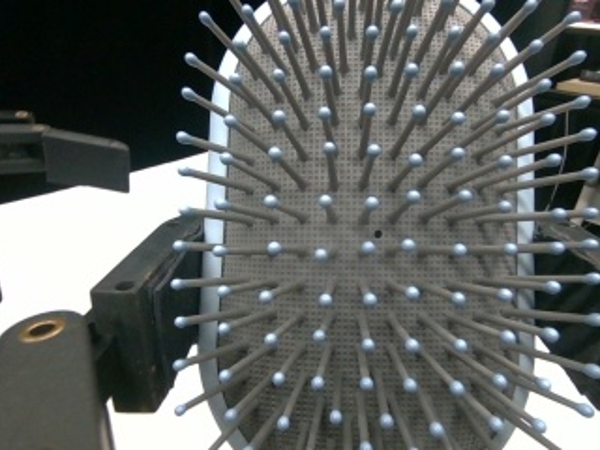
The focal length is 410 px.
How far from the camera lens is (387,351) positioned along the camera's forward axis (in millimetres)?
83

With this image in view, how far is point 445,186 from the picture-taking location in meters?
0.09

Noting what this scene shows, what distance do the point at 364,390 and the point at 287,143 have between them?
54 millimetres

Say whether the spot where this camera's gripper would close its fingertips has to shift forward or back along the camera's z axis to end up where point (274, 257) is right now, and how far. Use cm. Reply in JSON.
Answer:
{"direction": "back", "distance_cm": 2.4}

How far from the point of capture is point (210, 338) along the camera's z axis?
8.6 cm

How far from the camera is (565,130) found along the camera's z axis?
1.41 meters

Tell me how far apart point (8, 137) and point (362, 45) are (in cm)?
17.7

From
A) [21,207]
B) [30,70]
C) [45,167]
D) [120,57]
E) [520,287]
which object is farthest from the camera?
[120,57]

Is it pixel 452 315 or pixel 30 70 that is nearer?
pixel 452 315

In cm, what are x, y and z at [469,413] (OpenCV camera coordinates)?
(3.5, 3.8, 8.0)

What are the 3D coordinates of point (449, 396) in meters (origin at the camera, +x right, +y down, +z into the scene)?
(0.031, 0.036, 0.082)

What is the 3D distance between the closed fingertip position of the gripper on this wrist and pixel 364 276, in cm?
2.7

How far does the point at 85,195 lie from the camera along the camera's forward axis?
486 millimetres

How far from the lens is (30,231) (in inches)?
16.26

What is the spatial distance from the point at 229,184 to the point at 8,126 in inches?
6.72

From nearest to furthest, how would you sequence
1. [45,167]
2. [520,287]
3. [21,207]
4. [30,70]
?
1. [520,287]
2. [45,167]
3. [21,207]
4. [30,70]

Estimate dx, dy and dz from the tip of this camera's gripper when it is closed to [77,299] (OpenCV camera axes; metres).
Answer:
(-0.187, 0.051, 0.214)

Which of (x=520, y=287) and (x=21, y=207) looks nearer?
(x=520, y=287)

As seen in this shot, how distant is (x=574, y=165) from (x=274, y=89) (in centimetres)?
169.0

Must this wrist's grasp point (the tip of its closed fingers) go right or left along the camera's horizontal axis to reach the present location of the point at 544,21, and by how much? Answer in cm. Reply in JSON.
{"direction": "right", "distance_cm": 80.5}

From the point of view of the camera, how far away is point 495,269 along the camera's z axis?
0.08m

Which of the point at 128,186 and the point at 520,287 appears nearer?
the point at 520,287

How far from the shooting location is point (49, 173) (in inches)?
8.04

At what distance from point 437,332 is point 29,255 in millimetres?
398

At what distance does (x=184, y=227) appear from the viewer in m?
0.08

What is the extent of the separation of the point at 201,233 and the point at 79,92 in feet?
3.55

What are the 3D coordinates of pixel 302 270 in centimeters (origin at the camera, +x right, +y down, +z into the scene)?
(0.1, 1.0, 8.7)
